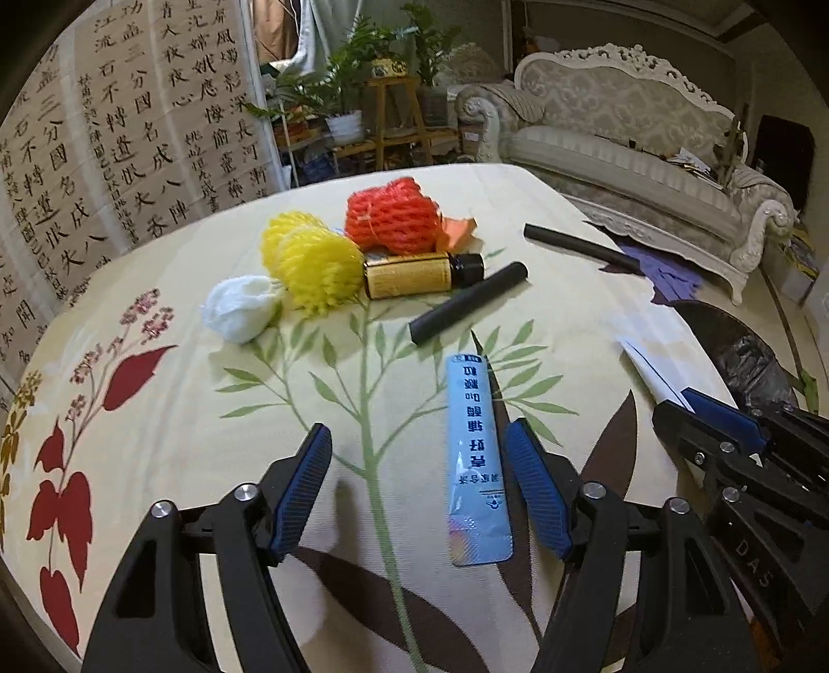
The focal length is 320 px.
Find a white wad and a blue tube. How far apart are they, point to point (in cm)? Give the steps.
White wad: pixel (239, 310), depth ≈ 15.7 cm
Blue tube: pixel (477, 456), depth ≈ 11.7 cm
Difference across the image ≈ 13.9 cm
Depth difference = 15.7 - 11.7 = 4.0 cm
Total distance = √(difference across the image² + depth difference²) = √(13.9² + 4.0²) = 14.5 cm
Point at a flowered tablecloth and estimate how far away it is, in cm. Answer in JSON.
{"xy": [206, 424], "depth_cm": 14.1}
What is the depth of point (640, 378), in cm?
14.2
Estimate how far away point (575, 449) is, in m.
0.123
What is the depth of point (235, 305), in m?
0.156
